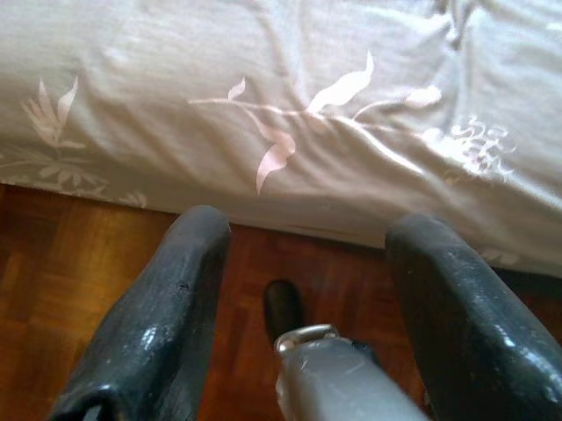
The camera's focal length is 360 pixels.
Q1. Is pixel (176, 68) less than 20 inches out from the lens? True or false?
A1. true

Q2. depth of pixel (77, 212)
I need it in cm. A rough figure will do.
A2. ~71 centimetres

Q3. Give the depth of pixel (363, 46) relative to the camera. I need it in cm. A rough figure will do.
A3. ~29 centimetres

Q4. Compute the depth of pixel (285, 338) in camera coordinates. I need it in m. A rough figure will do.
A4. ~0.44 metres

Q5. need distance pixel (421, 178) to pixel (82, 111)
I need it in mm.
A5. ~285 millimetres

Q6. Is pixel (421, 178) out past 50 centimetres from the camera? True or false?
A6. false

